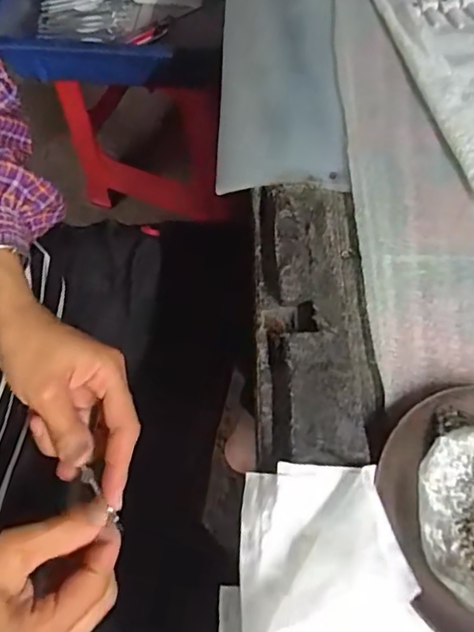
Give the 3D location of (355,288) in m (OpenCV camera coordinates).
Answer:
(0.075, -0.021, 0.345)

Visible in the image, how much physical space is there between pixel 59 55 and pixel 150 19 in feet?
0.491

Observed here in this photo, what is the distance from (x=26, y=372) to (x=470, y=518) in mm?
254

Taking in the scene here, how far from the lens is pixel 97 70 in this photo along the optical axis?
528 mm

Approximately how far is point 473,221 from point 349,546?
0.674 ft

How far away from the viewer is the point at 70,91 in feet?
2.550

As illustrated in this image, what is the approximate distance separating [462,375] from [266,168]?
17.6cm

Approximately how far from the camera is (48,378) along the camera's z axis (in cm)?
33.8

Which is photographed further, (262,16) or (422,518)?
(262,16)

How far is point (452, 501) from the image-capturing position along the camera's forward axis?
28.8 cm

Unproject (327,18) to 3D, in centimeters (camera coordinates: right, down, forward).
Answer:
(7.6, -25.0, 40.8)

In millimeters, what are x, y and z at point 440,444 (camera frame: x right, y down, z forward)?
(98, 58, 280)

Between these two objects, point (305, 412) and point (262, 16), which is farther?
point (262, 16)

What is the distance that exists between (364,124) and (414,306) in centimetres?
13.1

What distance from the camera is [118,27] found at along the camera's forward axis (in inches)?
23.42

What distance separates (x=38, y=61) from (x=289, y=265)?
0.400 m

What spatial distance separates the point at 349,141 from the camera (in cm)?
35.7

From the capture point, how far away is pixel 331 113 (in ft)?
1.215

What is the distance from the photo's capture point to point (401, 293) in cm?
33.4

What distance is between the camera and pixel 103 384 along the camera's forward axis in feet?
1.153
